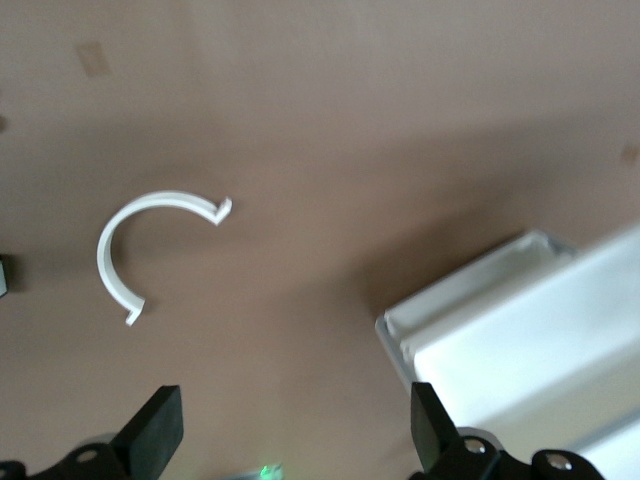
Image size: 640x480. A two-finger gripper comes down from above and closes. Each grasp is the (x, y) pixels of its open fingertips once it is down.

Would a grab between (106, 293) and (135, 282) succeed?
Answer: Yes

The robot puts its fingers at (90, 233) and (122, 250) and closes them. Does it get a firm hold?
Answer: Yes

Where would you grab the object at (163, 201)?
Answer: [[102, 212], [128, 229]]

